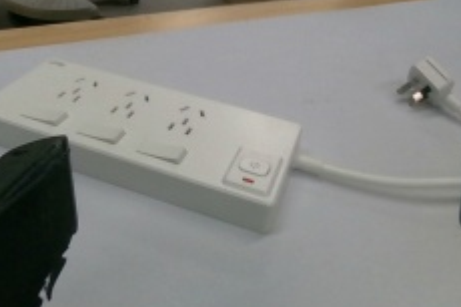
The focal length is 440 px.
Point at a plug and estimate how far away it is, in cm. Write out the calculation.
Position in the image: (427, 87)
Endpoints: (410, 104), (441, 67)
Apparent size = √((441 − 410)² + (104 − 67)²) = 48 px
Real size ≈ 4.0 cm
Distance = focal length × real size / apparent size = 440 × 4.0 / 48 = 36.7 cm
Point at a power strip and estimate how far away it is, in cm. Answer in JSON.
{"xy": [197, 151], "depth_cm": 27.8}
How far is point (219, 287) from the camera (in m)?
0.229
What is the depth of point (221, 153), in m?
0.279
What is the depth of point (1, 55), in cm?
40.7
